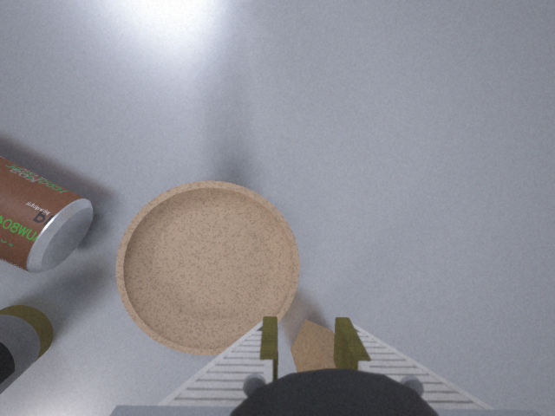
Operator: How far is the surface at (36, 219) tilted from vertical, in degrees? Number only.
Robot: 63
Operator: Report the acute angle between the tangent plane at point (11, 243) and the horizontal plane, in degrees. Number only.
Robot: 10
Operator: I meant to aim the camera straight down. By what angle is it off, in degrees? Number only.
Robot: 10
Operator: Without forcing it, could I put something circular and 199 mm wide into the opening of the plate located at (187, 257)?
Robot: No
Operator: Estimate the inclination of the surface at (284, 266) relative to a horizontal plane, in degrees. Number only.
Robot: 37
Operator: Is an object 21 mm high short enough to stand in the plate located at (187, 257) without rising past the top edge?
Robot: No
